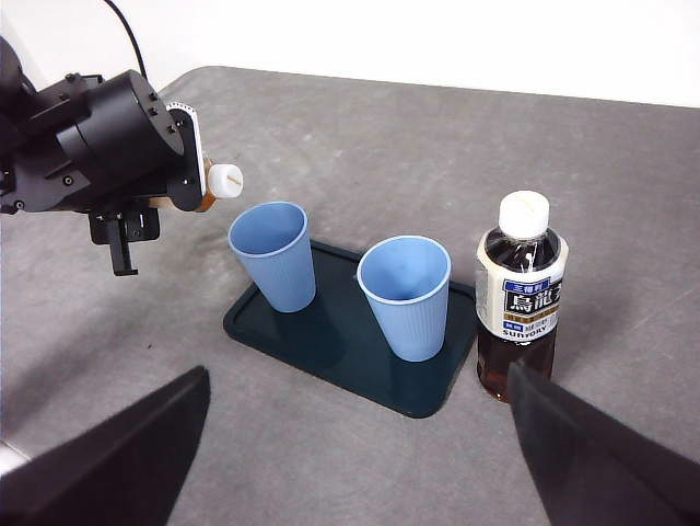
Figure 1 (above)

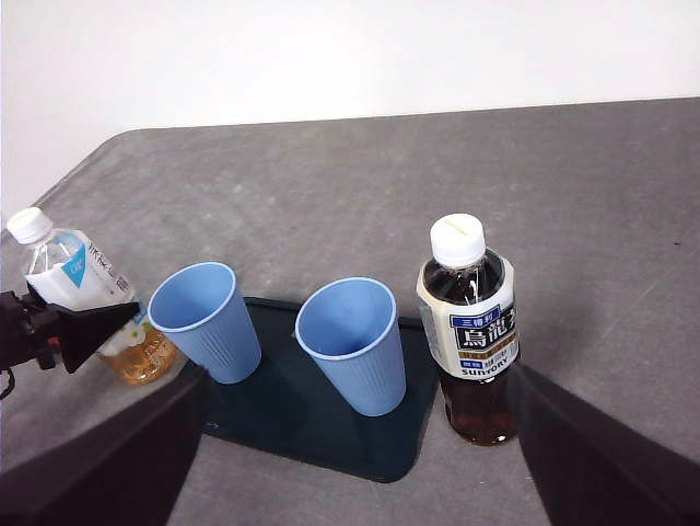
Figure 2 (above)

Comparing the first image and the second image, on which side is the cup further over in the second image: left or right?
left
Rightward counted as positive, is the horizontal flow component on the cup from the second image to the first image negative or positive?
positive
